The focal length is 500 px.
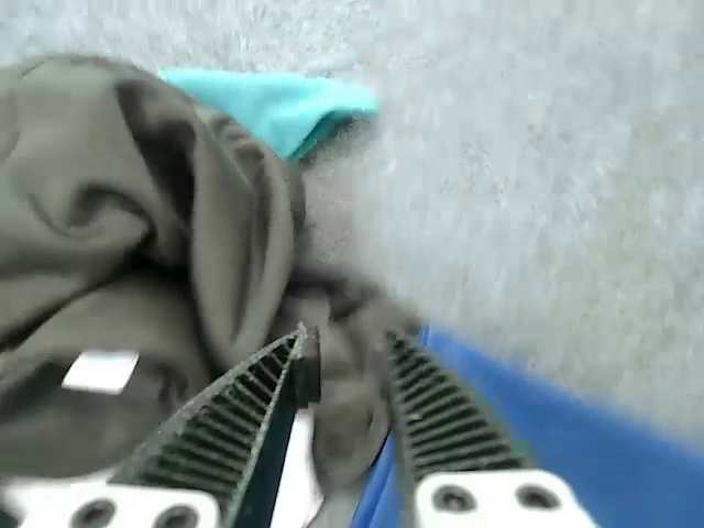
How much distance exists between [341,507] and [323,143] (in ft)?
0.53

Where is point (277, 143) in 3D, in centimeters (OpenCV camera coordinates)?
(-2.9, -5.3, 23.1)

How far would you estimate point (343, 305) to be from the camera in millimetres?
212

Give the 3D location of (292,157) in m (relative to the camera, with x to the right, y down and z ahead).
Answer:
(-0.023, -0.048, 0.235)

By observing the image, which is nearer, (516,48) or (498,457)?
(498,457)

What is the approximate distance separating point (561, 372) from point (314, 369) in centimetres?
14.1

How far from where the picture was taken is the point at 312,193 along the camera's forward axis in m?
0.24

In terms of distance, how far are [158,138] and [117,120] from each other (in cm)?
1.3

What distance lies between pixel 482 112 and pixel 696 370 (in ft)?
0.49

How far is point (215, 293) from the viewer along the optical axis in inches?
6.28

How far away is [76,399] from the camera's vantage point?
15.0cm

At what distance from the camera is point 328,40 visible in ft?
0.85

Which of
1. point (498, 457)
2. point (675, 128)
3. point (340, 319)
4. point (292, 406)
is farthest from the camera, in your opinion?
point (675, 128)

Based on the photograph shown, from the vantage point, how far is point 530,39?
256mm

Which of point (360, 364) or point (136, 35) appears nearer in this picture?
point (360, 364)

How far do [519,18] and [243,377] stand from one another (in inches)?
9.54

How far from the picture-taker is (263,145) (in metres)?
0.20

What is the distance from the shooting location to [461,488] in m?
0.07

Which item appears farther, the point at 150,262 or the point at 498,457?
the point at 150,262

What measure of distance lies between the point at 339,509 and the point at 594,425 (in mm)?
110

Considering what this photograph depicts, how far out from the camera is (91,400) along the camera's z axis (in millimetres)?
150

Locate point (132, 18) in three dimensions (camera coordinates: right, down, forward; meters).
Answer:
(-0.108, -0.126, 0.262)

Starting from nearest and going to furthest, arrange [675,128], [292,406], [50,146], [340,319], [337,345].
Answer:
[292,406], [50,146], [337,345], [340,319], [675,128]
